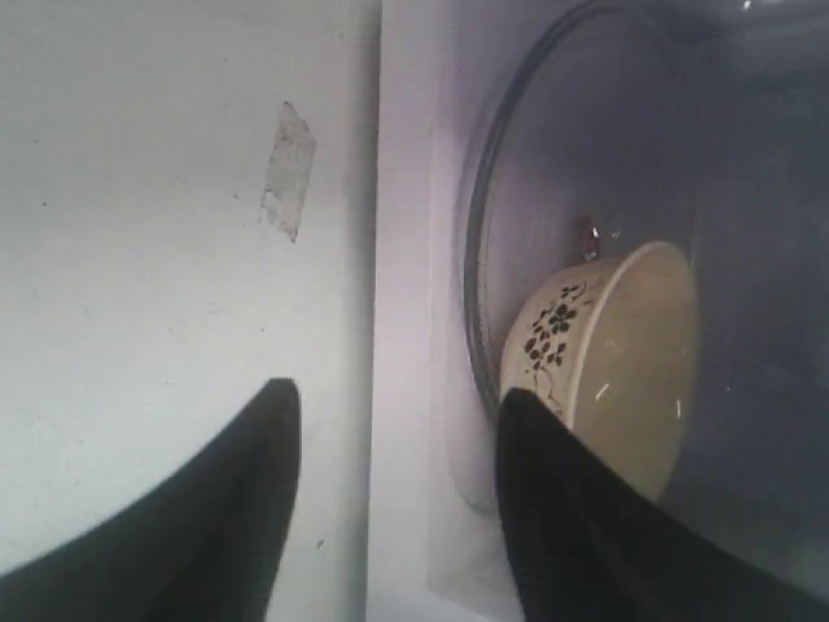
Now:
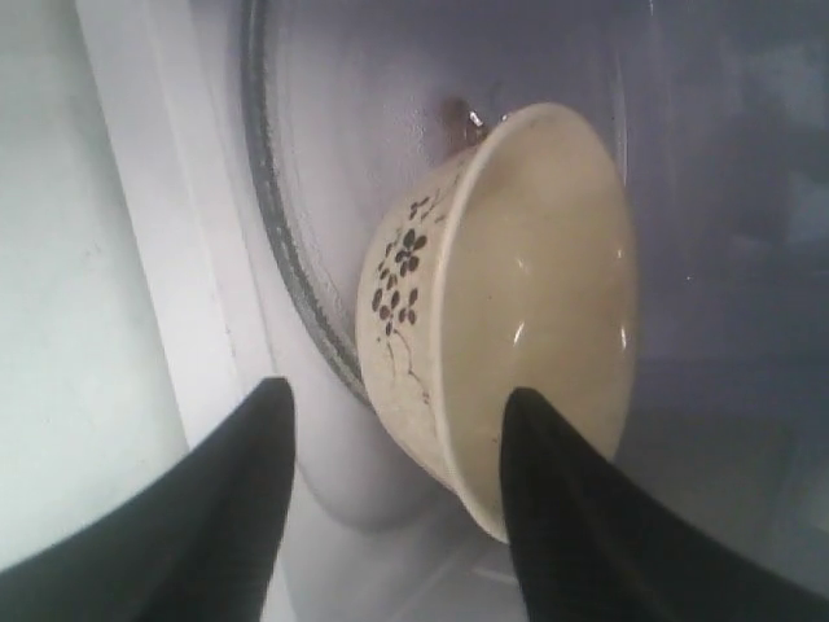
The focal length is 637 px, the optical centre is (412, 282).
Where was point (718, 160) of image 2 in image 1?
[786, 295]
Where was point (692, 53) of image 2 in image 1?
[778, 206]
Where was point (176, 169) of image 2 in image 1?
[425, 236]
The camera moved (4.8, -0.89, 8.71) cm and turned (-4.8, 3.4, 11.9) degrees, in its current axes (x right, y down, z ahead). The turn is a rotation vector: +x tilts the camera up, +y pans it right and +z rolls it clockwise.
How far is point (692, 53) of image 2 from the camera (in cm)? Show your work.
Match in image 1: (778, 206)
Lens distortion: small
Corrected for the turn = (778, 206) rotated by (4.8, -3.4, -11.9) degrees = (707, 85)
Disparity in y = 85 − 53 = 32 px
Pixels from centre = 85 − 282 = -197 px
Depth = (focal length × move down − pixels from centre × move ahead) / disparity = (637 × (-0.89) − (-197) × 8.71) / 32 = (-566.93 − (-1715.87)) / 32 = 1148.94 / 32 = 35.9 cm
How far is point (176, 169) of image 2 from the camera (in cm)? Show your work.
Match in image 1: (425, 236)
Lens distortion: small
Corrected for the turn = (425, 236) rotated by (4.8, -3.4, -11.9) degrees = (372, 184)
Disparity in x = 372 − 176 = 196 px
Pixels from centre = 372 − 412 = -40 px
Depth = (focal length × move right − pixels from centre × move ahead) / disparity = (637 × 4.8 − (-40) × 8.71) / 196 = (3057.6 − (-348.4)) / 196 = 3406 / 196 = 17.4 cm
